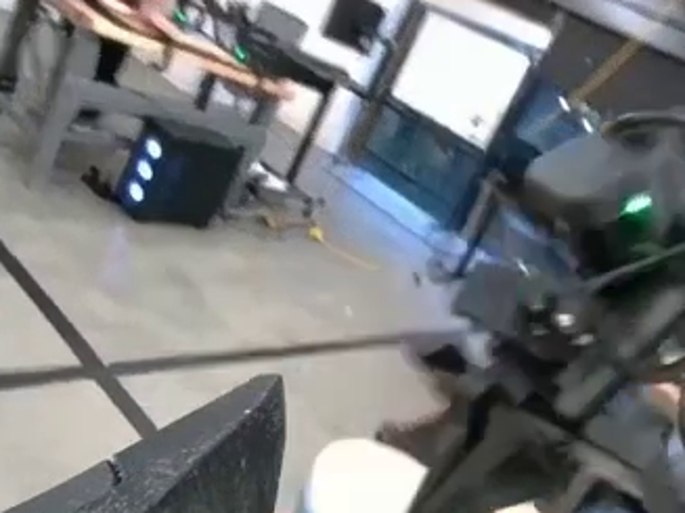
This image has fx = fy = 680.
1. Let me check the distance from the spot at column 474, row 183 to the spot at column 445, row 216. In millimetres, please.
Looks like 341 millimetres.
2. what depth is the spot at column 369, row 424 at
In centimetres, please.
Close to 265.8 centimetres.
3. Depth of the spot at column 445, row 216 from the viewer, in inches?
It's roughly 198.7 inches from the lens.
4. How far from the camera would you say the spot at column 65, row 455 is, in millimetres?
Somewhere near 1850 millimetres.
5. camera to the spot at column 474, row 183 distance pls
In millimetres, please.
That's 4892 millimetres.
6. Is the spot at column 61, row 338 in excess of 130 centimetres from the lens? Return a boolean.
True
